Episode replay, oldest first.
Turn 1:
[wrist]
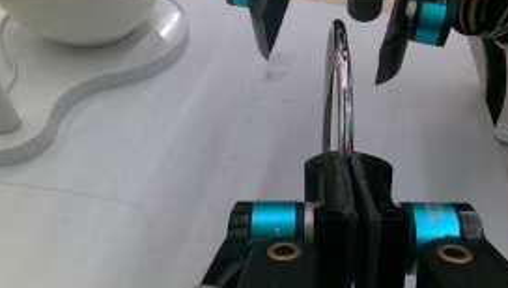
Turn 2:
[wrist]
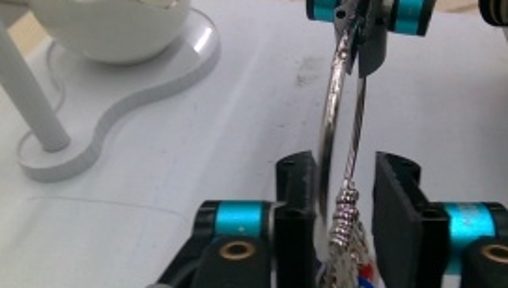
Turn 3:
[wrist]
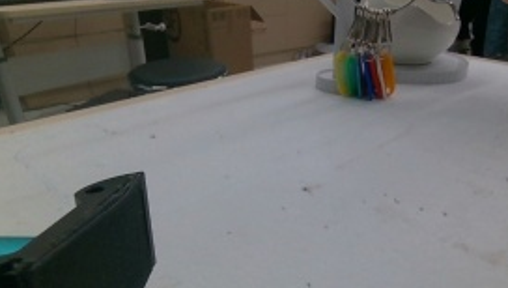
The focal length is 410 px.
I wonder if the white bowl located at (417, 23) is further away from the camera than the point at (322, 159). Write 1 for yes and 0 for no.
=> 1
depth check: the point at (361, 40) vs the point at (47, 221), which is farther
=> point at (361, 40)
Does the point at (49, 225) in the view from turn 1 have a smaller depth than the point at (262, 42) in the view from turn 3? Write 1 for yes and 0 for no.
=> 1
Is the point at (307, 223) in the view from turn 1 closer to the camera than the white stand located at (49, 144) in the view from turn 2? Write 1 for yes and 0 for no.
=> 1
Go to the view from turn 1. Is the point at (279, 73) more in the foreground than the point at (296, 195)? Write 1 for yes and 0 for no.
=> 0
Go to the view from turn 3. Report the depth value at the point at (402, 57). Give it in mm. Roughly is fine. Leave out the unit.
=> 515
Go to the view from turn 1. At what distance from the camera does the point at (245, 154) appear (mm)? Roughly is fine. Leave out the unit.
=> 326
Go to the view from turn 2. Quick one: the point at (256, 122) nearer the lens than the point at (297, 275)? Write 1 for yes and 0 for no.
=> 0
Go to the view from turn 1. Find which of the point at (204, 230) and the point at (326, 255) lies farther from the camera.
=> point at (204, 230)
